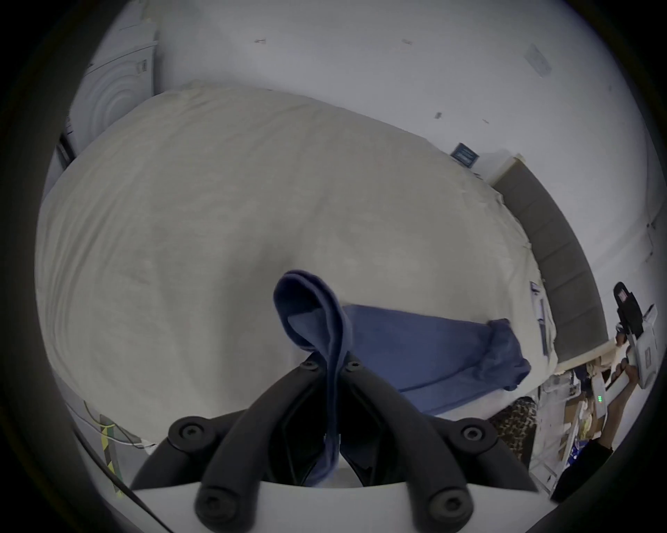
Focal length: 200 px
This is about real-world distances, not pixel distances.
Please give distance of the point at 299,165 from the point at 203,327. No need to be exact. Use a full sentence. The segment joining the point at 299,165 and the point at 203,327 has a length of 0.36 m.
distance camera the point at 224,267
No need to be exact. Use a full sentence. The camera sees the point at 224,267 at a depth of 0.24 m.
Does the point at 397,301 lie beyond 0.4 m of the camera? No
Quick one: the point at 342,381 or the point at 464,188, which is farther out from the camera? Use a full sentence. Of the pair the point at 464,188 and the point at 342,381, the one farther out is the point at 464,188.
